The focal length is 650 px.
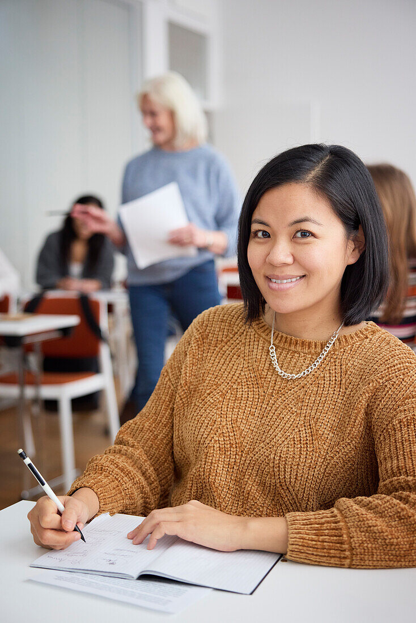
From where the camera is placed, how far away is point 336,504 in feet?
3.01

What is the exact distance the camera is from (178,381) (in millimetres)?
1198

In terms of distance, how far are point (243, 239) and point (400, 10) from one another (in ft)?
18.1

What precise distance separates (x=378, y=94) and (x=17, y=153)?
129 inches

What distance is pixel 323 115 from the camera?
6383 millimetres

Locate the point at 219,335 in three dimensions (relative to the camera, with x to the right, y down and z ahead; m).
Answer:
(0.02, 0.04, 1.21)

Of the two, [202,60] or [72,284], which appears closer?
[72,284]

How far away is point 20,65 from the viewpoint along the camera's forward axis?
189 inches

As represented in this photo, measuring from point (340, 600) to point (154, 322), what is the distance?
5.94 feet

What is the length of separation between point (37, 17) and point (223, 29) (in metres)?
2.67

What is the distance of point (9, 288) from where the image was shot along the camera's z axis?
3.73 meters

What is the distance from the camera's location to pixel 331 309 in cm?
112

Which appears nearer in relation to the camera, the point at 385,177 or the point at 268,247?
the point at 268,247

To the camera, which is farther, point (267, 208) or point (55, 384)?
point (55, 384)

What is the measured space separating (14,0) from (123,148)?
1653mm

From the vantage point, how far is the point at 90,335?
122 inches

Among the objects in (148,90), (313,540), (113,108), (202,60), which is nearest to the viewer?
(313,540)

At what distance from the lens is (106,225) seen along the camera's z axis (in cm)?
253

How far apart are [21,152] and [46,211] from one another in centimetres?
51

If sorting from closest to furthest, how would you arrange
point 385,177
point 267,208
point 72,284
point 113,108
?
1. point 267,208
2. point 385,177
3. point 72,284
4. point 113,108

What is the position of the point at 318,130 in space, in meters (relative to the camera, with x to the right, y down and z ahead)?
(1.09, -1.78, 6.41)

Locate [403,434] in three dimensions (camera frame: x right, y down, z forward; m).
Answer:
(0.27, 0.17, 0.91)

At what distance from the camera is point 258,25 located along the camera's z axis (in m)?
6.74
